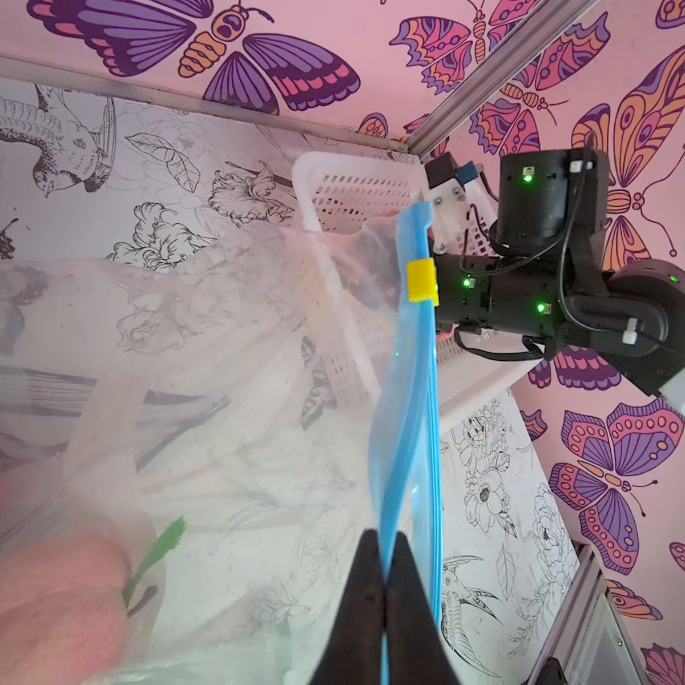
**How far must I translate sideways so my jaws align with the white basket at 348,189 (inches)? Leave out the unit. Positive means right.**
-1.5

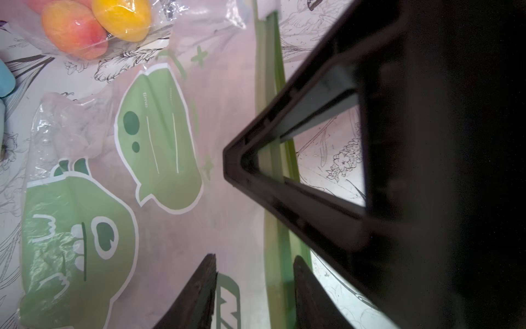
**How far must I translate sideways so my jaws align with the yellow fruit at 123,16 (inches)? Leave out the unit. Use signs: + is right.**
-6.9

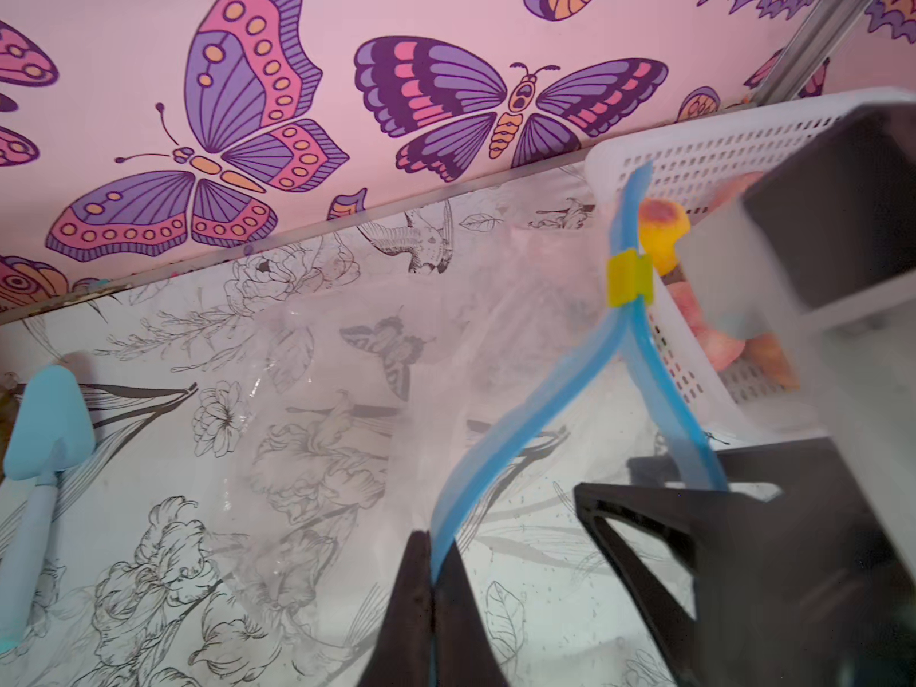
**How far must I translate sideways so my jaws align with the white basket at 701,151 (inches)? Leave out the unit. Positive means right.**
+9.7

